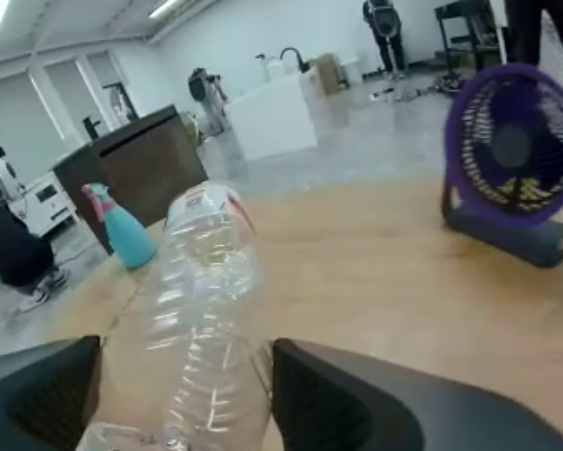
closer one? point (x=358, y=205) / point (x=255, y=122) point (x=358, y=205)
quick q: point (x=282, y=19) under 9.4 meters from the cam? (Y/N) Y
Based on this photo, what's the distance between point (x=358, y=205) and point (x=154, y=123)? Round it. roughly 1.3 meters
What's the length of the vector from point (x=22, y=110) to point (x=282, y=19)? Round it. roughly 5.0 meters
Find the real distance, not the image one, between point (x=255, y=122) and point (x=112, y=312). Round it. roughly 2.1 meters
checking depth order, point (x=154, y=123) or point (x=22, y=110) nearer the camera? point (x=154, y=123)
